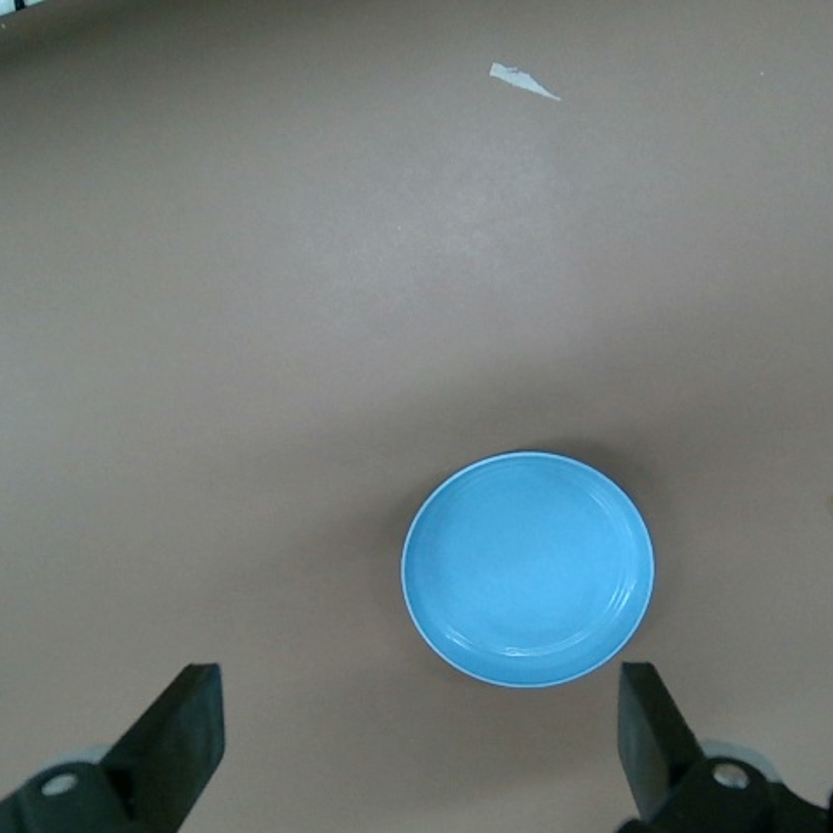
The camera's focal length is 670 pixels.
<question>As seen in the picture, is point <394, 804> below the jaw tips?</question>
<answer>yes</answer>
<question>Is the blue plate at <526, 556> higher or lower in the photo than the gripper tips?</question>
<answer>higher</answer>
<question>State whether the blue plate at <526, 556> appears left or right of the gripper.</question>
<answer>right</answer>
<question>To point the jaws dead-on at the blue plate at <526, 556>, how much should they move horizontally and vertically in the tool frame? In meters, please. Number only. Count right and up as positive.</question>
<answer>[0.06, -0.08]</answer>
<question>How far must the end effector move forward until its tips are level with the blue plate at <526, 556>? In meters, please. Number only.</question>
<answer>0.37</answer>
